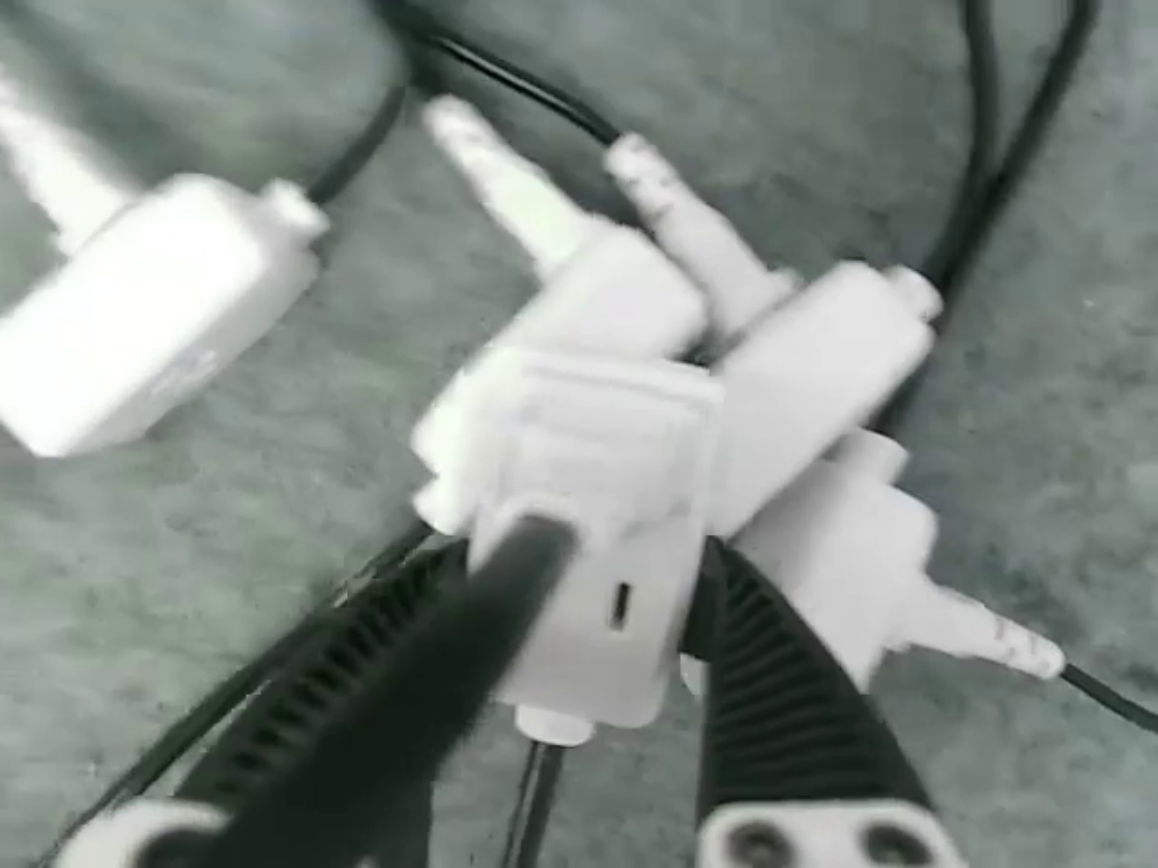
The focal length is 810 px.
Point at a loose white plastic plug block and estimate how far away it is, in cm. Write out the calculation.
Location: (156, 326)
Endpoints: (93, 235), (211, 377)
Apparent size = √((211 − 93)² + (377 − 235)²) = 185 px
Actual size ≈ 3.1 cm
Depth = focal length × actual size ÷ apparent size = 810 × 3.1 ÷ 185 = 13.6 cm
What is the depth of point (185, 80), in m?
0.148
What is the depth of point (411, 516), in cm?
16.0
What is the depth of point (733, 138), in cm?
15.1
